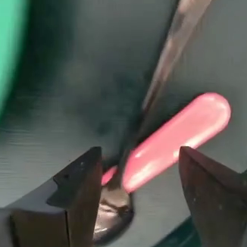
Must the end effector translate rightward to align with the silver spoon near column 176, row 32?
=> Yes.
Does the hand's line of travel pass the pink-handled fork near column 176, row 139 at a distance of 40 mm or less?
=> Yes.
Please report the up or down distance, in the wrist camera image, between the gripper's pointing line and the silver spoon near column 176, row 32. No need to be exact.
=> 54 mm up.
